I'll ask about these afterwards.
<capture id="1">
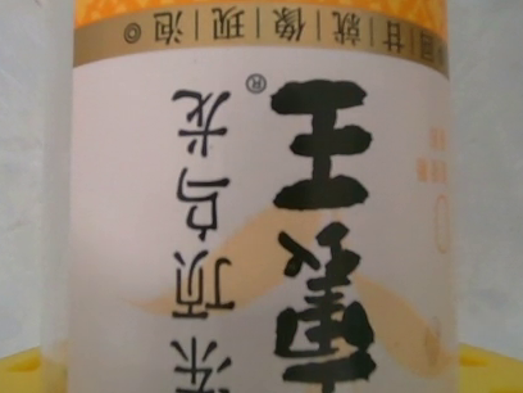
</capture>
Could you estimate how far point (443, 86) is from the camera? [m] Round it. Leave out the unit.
0.07
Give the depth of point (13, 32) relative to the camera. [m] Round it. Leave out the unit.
0.19
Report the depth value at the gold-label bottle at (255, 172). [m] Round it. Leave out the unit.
0.06
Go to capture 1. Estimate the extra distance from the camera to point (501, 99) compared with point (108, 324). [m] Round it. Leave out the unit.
0.13
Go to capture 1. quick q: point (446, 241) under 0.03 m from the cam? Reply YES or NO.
NO
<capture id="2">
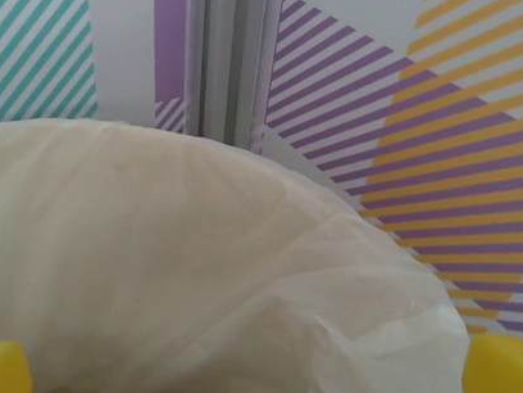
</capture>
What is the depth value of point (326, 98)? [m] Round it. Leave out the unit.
0.28
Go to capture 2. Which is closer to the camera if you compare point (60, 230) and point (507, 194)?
point (507, 194)
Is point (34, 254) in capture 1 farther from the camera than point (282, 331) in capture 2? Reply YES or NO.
NO
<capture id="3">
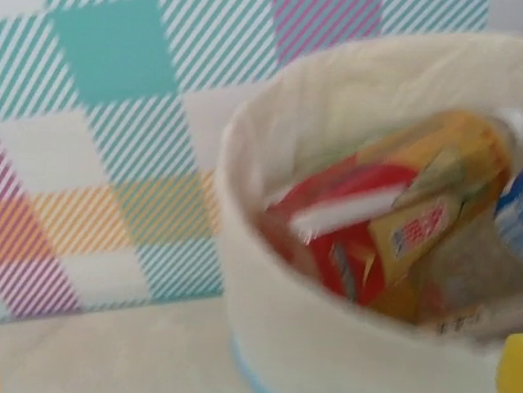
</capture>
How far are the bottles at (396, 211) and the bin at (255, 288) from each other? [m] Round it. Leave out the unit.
0.09
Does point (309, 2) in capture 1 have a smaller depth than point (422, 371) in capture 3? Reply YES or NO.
YES
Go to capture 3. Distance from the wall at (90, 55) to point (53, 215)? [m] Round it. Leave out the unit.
0.19
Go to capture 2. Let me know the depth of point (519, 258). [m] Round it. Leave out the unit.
0.21
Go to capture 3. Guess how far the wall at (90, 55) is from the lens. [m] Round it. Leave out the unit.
0.40
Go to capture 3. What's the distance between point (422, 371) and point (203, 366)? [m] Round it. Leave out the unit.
0.37
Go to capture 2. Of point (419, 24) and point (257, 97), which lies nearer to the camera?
point (419, 24)
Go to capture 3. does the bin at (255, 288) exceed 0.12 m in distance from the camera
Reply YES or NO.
YES
